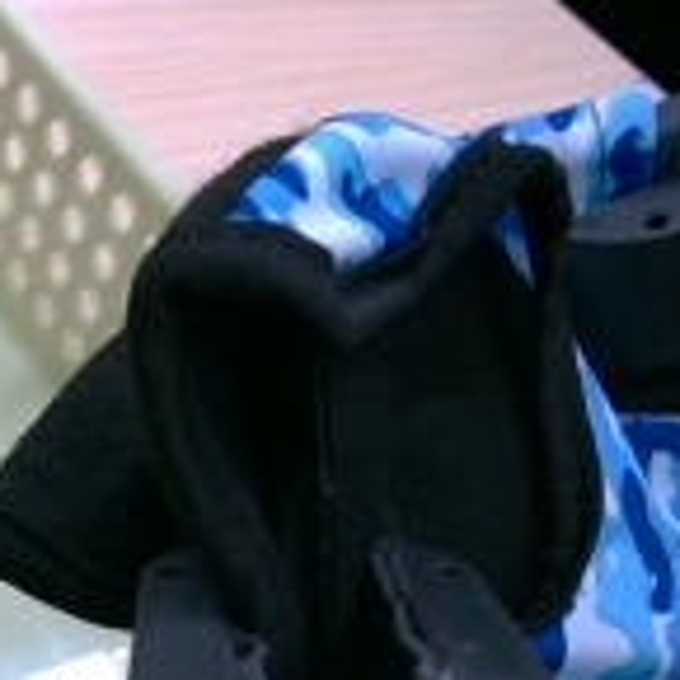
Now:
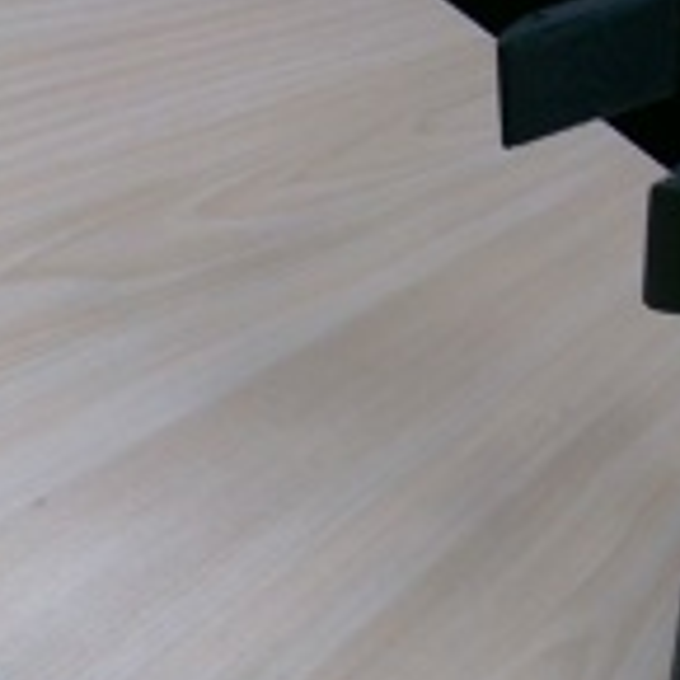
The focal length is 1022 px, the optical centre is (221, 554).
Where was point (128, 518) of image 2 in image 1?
hidden
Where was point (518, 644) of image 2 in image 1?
out of view
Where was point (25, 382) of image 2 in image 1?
hidden
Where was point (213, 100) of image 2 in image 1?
hidden
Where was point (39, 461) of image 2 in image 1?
hidden
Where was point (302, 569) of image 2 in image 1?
hidden
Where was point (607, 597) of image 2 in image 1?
out of view
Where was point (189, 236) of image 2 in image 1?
hidden
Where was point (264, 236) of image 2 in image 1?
hidden
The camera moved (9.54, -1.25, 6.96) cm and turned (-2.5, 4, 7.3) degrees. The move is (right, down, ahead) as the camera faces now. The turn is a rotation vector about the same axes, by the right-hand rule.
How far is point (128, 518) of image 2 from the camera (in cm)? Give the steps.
Same point in image 1: hidden, so can't triangulate
Depth ≈ 27.1 cm
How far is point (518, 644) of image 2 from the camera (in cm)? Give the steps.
Same point in image 1: out of view, so can't triangulate
Depth ≈ 29.0 cm
